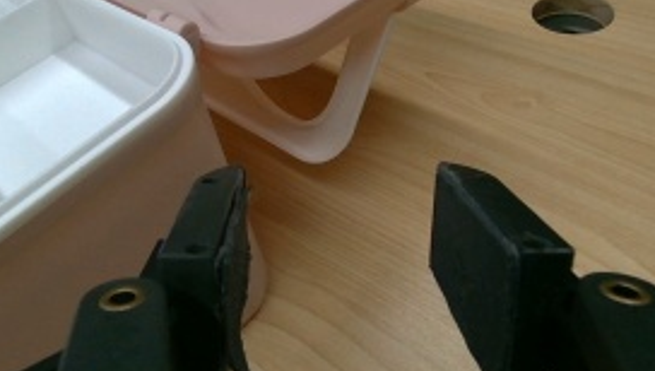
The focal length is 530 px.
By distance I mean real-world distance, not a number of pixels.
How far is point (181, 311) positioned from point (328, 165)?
0.227 metres

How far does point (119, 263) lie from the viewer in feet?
0.533

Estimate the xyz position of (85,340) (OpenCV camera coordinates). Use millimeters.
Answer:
(-28, 18, 59)

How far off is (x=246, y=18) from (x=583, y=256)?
0.186 m

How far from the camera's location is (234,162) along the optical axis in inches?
12.16

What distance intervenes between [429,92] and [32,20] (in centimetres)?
21.8

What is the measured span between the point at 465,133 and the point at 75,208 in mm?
219

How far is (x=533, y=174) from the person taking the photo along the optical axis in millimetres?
273

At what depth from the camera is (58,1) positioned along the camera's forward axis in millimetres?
206

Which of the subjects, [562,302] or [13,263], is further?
[13,263]

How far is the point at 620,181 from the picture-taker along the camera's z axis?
263 millimetres

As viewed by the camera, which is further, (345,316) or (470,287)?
(345,316)

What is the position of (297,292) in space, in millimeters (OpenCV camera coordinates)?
(-14, 50, 248)

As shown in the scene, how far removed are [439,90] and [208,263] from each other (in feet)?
0.903

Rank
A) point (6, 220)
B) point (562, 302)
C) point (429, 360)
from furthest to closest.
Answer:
point (429, 360)
point (6, 220)
point (562, 302)

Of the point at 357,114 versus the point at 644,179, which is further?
the point at 644,179

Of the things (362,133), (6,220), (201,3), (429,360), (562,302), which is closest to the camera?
(562,302)

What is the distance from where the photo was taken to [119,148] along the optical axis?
136mm

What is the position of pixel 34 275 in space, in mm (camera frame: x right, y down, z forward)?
(-80, 25, 139)

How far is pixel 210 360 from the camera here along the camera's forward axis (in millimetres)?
73

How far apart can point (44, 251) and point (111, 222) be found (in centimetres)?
2.0

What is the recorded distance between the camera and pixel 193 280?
71 mm

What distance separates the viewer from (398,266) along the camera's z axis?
0.249m
